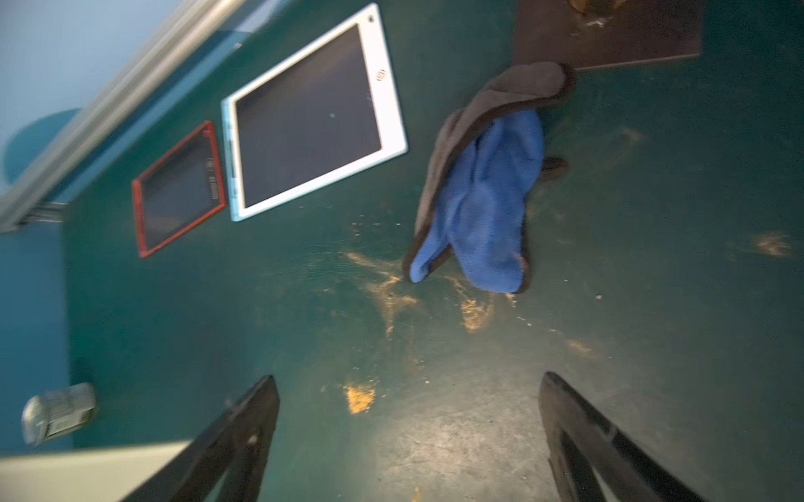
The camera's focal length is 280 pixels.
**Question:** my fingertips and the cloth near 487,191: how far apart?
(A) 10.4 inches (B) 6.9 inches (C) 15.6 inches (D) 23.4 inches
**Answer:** B

